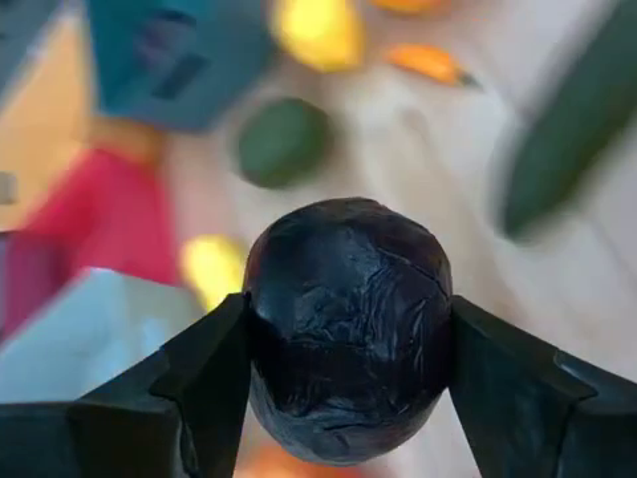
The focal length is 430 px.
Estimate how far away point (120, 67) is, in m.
0.371
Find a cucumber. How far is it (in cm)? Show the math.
Pixel: (599, 98)
Edges: (561, 84), (621, 129)
Size in the image = √((621 − 561)² + (129 − 84)²) = 75 px
Physical size ≈ 3.1 cm
Depth = focal length × physical size ÷ size in the image = 430 × 3.1 ÷ 75 = 17.8 cm
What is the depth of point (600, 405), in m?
0.057
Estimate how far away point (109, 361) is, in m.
0.392
